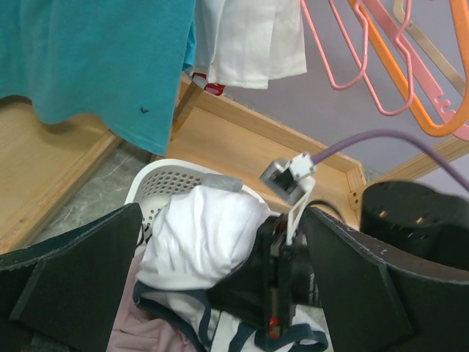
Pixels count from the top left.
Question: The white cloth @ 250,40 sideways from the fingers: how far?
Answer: 2.0 centimetres right

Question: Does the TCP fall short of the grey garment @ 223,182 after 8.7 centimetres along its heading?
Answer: yes

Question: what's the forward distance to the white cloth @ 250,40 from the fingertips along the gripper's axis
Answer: 20.5 centimetres

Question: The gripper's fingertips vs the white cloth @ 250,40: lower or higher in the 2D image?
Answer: lower

